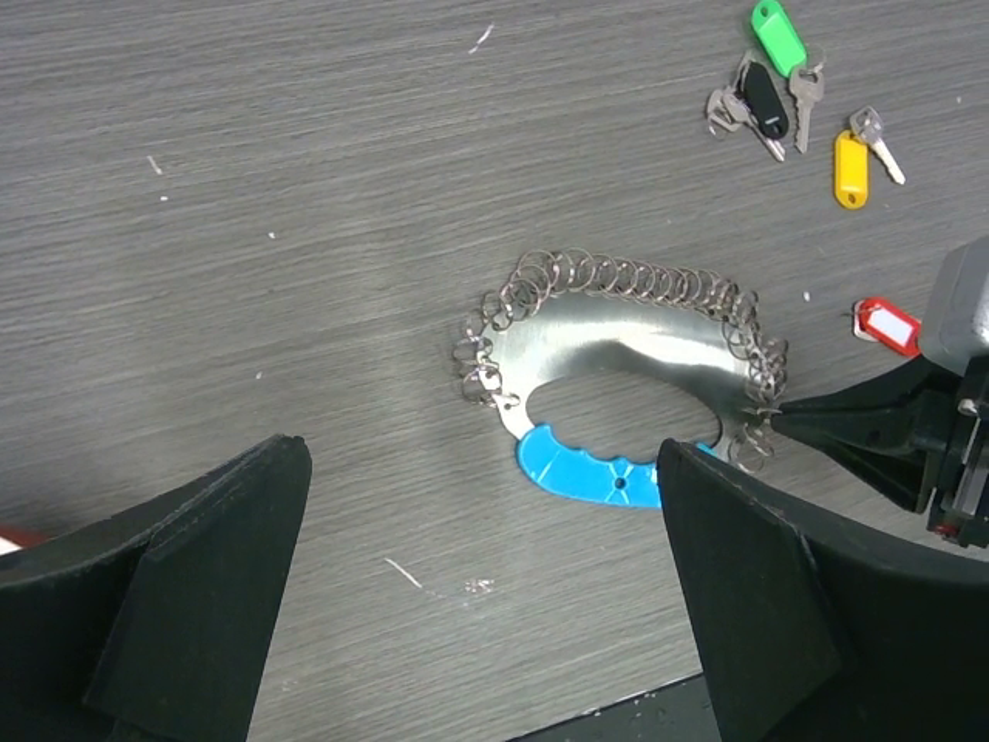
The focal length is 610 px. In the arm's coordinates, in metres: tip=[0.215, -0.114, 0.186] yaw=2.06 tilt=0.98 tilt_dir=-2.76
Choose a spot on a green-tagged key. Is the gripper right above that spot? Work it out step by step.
Green-tagged key: pixel (770, 23)
Spot straight below the gripper: (434, 439)
Gap right in the image ~ 0.194 m
Gap up in the image ~ 0.241 m
Image right, in the arm's axes = (cos(yaw), sin(yaw)) = (cos(2.06), sin(2.06)) = (-0.470, 0.883)
Image up, in the arm's axes = (-sin(yaw), cos(yaw)) = (-0.883, -0.470)
Move = gap right * image right + gap up * image up = 0.194 * (-0.470, 0.883) + 0.241 * (-0.883, -0.470) = (-0.304, 0.058) m
Goal = tip + move = (0.215, -0.114) + (-0.304, 0.058) = (-0.089, -0.056) m
Distance to move = sqrt((-0.304)**2 + 0.058**2) = 0.309 m
Lined up (within 0.02 m)? 0.309 >= 0.02, so no
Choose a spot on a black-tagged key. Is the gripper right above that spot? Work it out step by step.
Black-tagged key: pixel (757, 88)
Spot straight below the gripper: (434, 439)
Gap right in the image ~ 0.188 m
Gap up in the image ~ 0.204 m
Image right, in the arm's axes = (cos(yaw), sin(yaw)) = (cos(2.06), sin(2.06)) = (-0.470, 0.883)
Image up, in the arm's axes = (-sin(yaw), cos(yaw)) = (-0.883, -0.470)
Move = gap right * image right + gap up * image up = 0.188 * (-0.470, 0.883) + 0.204 * (-0.883, -0.470) = (-0.268, 0.070) m
Goal = tip + move = (0.215, -0.114) + (-0.268, 0.070) = (-0.053, -0.044) m
Distance to move = sqrt((-0.268)**2 + 0.070**2) = 0.277 m
Lined up (within 0.02 m)? 0.277 >= 0.02, so no
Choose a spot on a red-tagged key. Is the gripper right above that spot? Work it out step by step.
Red-tagged key: pixel (881, 320)
Spot straight below the gripper: (434, 439)
Gap right in the image ~ 0.265 m
Gap up in the image ~ 0.068 m
Image right, in the arm's axes = (cos(yaw), sin(yaw)) = (cos(2.06), sin(2.06)) = (-0.470, 0.883)
Image up, in the arm's axes = (-sin(yaw), cos(yaw)) = (-0.883, -0.470)
Move = gap right * image right + gap up * image up = 0.265 * (-0.470, 0.883) + 0.068 * (-0.883, -0.470) = (-0.185, 0.202) m
Goal = tip + move = (0.215, -0.114) + (-0.185, 0.202) = (0.030, 0.088) m
Distance to move = sqrt((-0.185)**2 + 0.202**2) = 0.274 m
Lined up (within 0.02 m)? 0.274 >= 0.02, so no
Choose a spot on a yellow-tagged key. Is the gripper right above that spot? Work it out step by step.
Yellow-tagged key: pixel (850, 150)
Spot straight below the gripper: (434, 439)
Gap right in the image ~ 0.250 m
Gap up in the image ~ 0.172 m
Image right, in the arm's axes = (cos(yaw), sin(yaw)) = (cos(2.06), sin(2.06)) = (-0.470, 0.883)
Image up, in the arm's axes = (-sin(yaw), cos(yaw)) = (-0.883, -0.470)
Move = gap right * image right + gap up * image up = 0.250 * (-0.470, 0.883) + 0.172 * (-0.883, -0.470) = (-0.269, 0.140) m
Goal = tip + move = (0.215, -0.114) + (-0.269, 0.140) = (-0.054, 0.026) m
Distance to move = sqrt((-0.269)**2 + 0.140**2) = 0.303 m
Lined up (within 0.02 m)? 0.303 >= 0.02, so no
